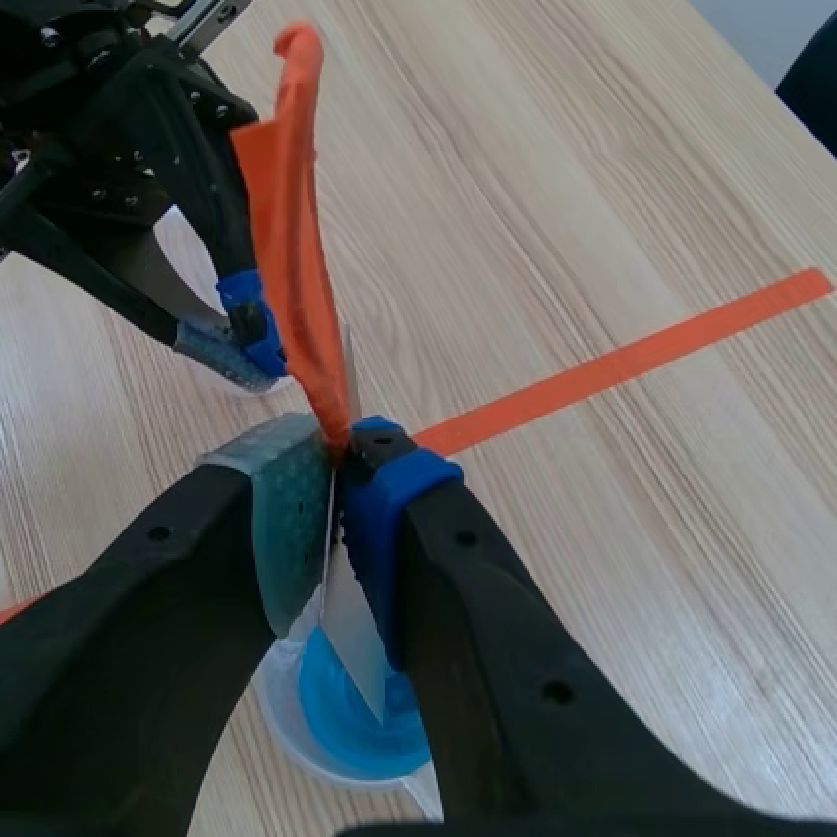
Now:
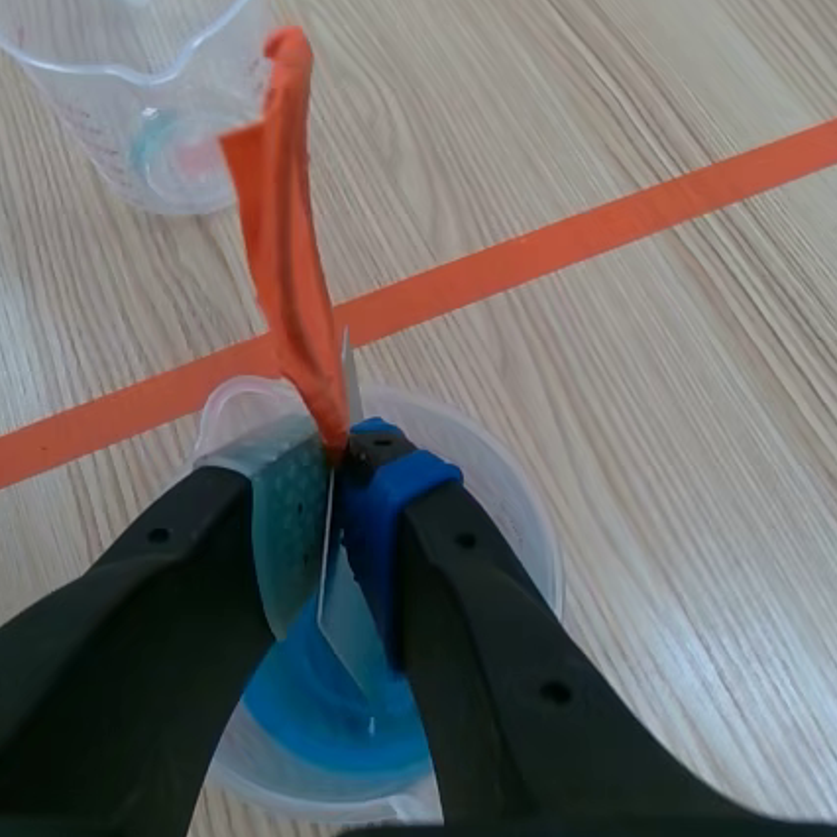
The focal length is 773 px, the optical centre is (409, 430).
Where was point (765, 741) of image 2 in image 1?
hidden
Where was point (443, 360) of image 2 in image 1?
hidden
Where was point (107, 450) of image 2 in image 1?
hidden
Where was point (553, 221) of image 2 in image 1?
[505, 394]
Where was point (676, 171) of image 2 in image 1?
[591, 355]
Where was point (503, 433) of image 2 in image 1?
hidden
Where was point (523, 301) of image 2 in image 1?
[484, 452]
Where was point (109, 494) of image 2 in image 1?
hidden
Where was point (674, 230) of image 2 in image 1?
[589, 400]
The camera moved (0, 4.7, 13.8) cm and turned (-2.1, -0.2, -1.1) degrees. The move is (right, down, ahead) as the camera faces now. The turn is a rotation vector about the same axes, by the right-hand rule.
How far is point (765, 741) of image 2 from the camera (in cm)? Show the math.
Same point in image 1: hidden, so can't triangulate
Depth by eye ≈ 23.0 cm
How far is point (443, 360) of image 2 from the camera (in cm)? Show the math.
Same point in image 1: hidden, so can't triangulate
Depth by eye ≈ 28.3 cm
